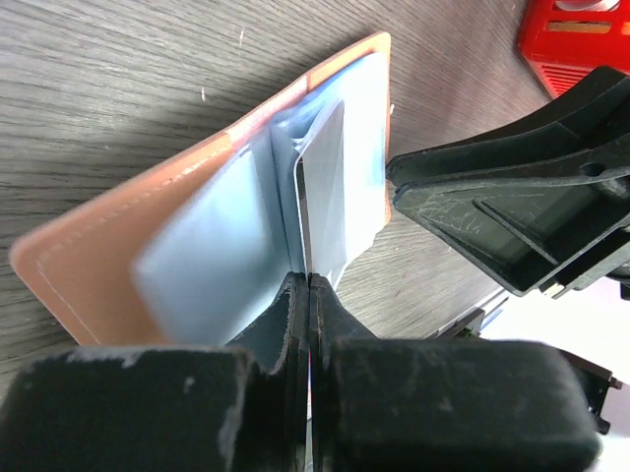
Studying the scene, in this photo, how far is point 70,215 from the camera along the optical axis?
8.7 cm

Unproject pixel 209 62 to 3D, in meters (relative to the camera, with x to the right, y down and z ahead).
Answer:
(-0.032, -0.052, 0.115)

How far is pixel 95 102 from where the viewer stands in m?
0.10

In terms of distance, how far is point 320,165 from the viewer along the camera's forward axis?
13.2 centimetres

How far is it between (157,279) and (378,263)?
0.541 ft

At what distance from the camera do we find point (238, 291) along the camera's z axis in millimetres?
128

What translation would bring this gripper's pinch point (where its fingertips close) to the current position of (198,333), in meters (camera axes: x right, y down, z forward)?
(-0.033, 0.012, -0.030)

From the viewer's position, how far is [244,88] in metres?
0.13

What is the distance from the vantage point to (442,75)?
231 mm

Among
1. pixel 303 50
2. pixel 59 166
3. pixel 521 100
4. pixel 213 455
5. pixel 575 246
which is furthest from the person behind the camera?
pixel 521 100

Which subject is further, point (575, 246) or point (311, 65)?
point (575, 246)

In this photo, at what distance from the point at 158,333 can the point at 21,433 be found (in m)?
0.09

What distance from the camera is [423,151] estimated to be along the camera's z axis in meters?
0.20

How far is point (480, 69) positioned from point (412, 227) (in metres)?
0.12

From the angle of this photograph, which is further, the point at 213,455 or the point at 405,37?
the point at 405,37

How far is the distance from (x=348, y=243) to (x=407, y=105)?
0.09 meters

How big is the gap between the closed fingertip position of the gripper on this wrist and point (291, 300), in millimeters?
37

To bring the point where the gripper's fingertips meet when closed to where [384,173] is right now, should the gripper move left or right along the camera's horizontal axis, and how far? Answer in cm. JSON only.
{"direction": "right", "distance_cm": 3.7}

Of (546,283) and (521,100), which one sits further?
(521,100)

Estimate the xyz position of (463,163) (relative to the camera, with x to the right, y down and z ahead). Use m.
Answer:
(0.076, -0.038, 0.198)

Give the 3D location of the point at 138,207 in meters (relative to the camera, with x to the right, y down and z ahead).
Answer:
(-0.044, -0.007, 0.094)

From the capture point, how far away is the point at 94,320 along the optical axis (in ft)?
0.32

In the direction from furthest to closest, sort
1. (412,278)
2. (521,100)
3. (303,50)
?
(521,100)
(412,278)
(303,50)

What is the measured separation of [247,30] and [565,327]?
28.76 inches

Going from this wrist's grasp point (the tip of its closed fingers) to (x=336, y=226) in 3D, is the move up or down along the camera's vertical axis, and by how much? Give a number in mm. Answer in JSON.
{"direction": "up", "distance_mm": 23}

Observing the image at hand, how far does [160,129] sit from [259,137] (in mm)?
28

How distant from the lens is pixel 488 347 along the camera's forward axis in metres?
0.03
